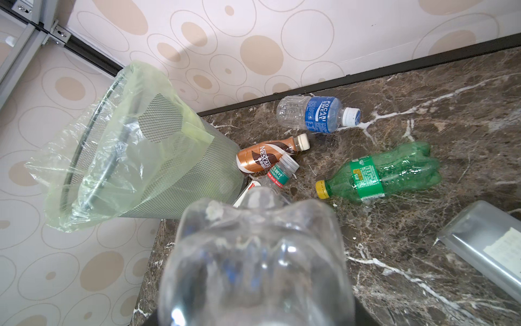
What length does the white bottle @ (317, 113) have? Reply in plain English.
The object referred to as the white bottle @ (317, 113) is roughly 16.0 centimetres long.

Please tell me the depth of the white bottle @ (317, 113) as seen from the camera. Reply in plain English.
Along the camera's viewing axis, the white bottle @ (317, 113) is 33.6 centimetres out.

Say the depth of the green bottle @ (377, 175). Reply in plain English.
From the viewpoint of this photo, the green bottle @ (377, 175) is 25.4 centimetres away.

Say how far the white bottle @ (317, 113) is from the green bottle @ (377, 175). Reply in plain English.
Measured in 3D, the distance from the white bottle @ (317, 113) to the green bottle @ (377, 175) is 14.2 centimetres.

